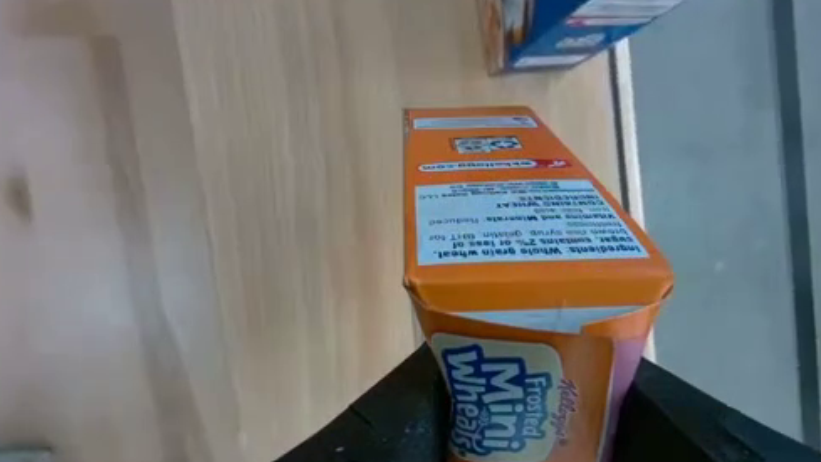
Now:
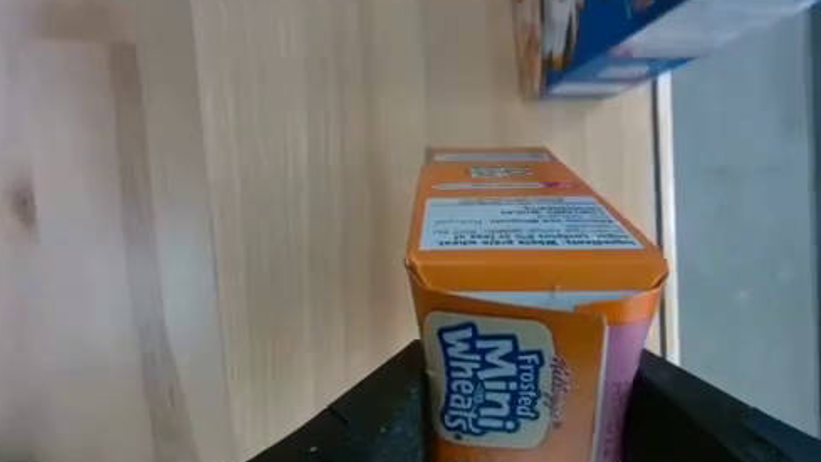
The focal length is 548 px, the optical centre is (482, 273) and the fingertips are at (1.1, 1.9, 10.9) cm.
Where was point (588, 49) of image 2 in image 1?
[544, 20]
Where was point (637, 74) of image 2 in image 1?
[593, 43]
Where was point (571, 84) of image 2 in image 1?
[532, 57]
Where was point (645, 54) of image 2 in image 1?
[597, 22]
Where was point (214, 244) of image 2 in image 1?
[208, 228]
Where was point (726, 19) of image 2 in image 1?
out of view
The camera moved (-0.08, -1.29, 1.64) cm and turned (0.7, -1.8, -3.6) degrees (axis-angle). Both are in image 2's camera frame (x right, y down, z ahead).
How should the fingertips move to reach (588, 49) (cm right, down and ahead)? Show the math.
Match in image 1: (544, 20)
Lens distortion: small
With the camera's turn undone = (544, 20) rotated by (-0.7, 1.8, 3.6) degrees = (577, 32)
Disparity in y = 32 - 49 = -17 px
Pixels from centre = 32 - 273 = -241 px
Depth = (focal length · move down - pixels from centre · move ahead) / disparity = (548 · (-1.29) - (-241) · 1.64) / (-17) = (-706.92 - (-395.24)) / (-17) = -311.68 / (-17) = 18.3 cm
Right of the camera = (x - centre x) · depth / focal length = (588 - 482) · 18.3 / 548 = 3.5 cm
Down from the camera = (y - centre y) · depth / focal length = (49 - 273) · 18.3 / 548 = -7.5 cm
From the fingertips = (right, down, depth) - fingertips = (3.5, -7.5, 18.3) - (1.1, 1.9, 10.9) = (2.4, -9.4, 7.4) cm
Between the fingers? no
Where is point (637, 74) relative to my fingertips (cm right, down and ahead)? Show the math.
Match in image 1: (593, 43)
Lens distortion: small
With the camera's turn undone = (593, 43) rotated by (-0.7, 1.8, 3.6) degrees = (625, 57)
Disparity in y = 57 - 74 = -17 px
Pixels from centre = 57 - 273 = -216 px
Depth = (focal length · move down - pixels from centre · move ahead) / disparity = (548 · (-1.29) - (-216) · 1.64) / (-17) = (-706.92 - (-354.24)) / (-17) = -352.68 / (-17) = 20.7 cm
Right of the camera = (x - centre x) · depth / focal length = (637 - 482) · 20.7 / 548 = 5.9 cm
Down from the camera = (y - centre y) · depth / focal length = (74 - 273) · 20.7 / 548 = -7.5 cm
From the fingertips = (right, down, depth) - fingertips = (5.9, -7.5, 20.7) - (1.1, 1.9, 10.9) = (4.8, -9.4, 9.8) cm
Between the fingers? no
